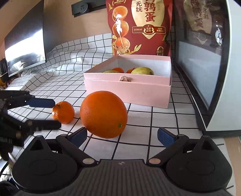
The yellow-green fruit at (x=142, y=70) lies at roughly 25.0 centimeters from the camera.
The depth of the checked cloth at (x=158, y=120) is 19.3 centimeters.
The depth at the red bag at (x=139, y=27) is 33.1 centimeters.
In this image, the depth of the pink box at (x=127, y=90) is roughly 23.0 centimeters.
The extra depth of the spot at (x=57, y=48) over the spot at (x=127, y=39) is 19.4 centimeters.
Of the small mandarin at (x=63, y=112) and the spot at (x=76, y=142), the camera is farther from the small mandarin at (x=63, y=112).
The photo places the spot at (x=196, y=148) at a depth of 6.0 centimeters.
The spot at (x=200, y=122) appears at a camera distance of 15.1 centimeters.
